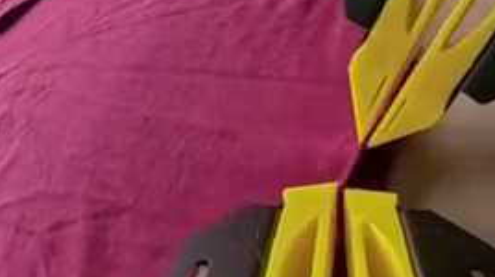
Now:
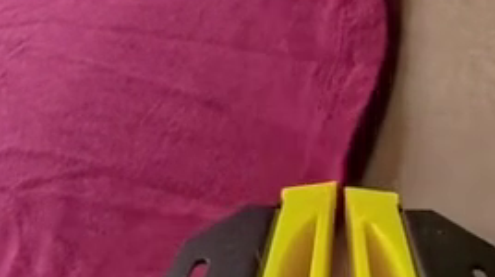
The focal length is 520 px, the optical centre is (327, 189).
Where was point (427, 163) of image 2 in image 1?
[445, 182]
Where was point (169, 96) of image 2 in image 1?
[186, 133]
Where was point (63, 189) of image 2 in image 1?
[87, 229]
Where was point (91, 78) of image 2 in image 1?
[111, 119]
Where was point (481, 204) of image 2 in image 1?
out of view
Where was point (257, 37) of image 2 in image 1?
[270, 68]
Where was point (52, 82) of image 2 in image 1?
[74, 125]
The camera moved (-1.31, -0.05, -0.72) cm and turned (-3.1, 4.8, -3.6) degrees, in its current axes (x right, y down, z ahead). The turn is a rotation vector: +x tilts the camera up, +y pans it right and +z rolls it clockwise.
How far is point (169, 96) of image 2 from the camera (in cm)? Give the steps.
In image 1: (186, 133)
Lens distortion: too large to triangulate
Estimated depth ≈ 32.2 cm
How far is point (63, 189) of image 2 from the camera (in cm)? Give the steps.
In image 1: (87, 229)
Lens distortion: too large to triangulate
Estimated depth ≈ 31.7 cm
